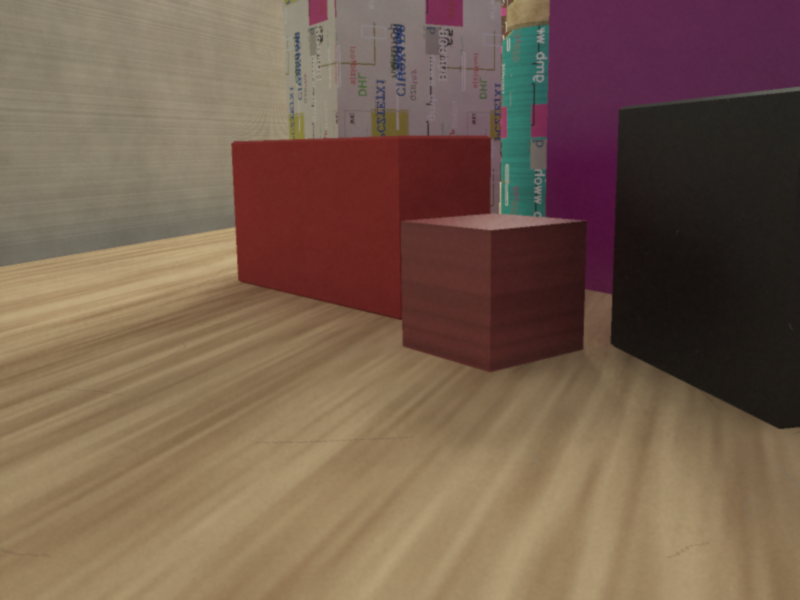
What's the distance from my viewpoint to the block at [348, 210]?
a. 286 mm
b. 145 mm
a
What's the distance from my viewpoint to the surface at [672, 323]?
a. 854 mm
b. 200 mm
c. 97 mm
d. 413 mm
b
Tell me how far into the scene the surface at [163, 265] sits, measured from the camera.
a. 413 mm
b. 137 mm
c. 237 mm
a
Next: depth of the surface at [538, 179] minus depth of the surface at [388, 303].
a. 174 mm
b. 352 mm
a
